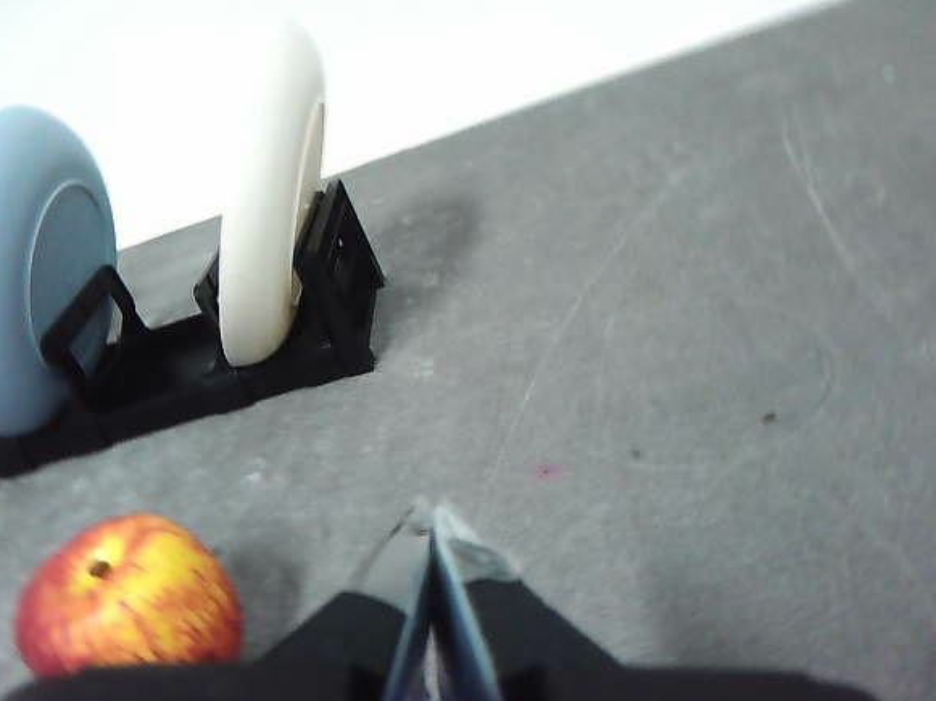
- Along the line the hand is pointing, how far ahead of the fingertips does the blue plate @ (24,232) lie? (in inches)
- About 11.0 in
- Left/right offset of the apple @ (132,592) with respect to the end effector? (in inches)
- Left: 4.0 in
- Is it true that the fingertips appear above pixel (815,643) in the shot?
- Yep
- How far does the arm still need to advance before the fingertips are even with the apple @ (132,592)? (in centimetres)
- About 9.0 cm
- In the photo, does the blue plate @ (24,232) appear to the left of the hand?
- Yep
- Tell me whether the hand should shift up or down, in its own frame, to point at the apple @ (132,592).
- Down
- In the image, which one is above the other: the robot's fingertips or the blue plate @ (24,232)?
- The blue plate @ (24,232)
